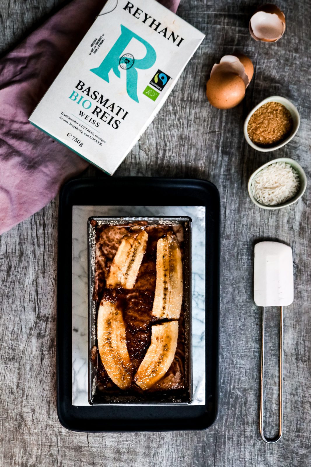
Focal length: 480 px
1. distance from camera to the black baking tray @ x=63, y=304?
It's roughly 687 millimeters from the lens.
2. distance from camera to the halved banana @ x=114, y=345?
It's roughly 636 millimeters from the lens.
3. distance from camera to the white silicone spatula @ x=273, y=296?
It's roughly 687 millimeters from the lens.
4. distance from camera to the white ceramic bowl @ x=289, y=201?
It's roughly 678 millimeters from the lens.
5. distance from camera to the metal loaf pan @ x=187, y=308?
It's roughly 630 millimeters from the lens.
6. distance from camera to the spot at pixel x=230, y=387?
It's roughly 705 millimeters from the lens.
